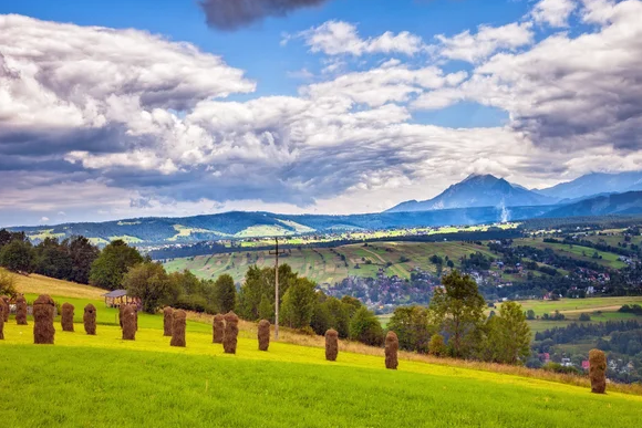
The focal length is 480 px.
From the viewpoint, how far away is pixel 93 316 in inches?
1461

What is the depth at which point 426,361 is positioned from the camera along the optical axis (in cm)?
4527

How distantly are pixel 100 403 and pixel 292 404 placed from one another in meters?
5.98

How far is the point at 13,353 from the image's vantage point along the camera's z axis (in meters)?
19.9

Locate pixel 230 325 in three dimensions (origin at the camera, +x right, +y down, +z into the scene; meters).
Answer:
(-5.65, 7.02, 30.25)

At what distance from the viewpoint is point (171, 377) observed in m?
18.3

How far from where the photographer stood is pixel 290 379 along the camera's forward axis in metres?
19.5

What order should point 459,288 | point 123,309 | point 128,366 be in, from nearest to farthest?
point 128,366 → point 123,309 → point 459,288

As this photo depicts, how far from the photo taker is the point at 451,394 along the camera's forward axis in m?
19.8

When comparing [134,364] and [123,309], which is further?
[123,309]

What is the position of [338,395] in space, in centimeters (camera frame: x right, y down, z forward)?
(63, 669, 1772)

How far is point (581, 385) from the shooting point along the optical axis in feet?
111

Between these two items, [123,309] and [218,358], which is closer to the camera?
[218,358]

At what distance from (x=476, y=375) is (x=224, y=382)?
21886 mm

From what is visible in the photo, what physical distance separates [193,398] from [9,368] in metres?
7.21

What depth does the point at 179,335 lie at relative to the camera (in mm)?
32169

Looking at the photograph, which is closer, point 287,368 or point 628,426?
point 628,426

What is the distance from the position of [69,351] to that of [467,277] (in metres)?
59.1

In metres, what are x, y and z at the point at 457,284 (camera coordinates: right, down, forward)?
(19.52, 10.15, 68.74)

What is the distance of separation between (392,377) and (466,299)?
48891 millimetres

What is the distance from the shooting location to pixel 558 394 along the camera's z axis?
77.1 feet

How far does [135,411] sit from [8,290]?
49770 millimetres

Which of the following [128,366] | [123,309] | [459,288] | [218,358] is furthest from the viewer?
[459,288]
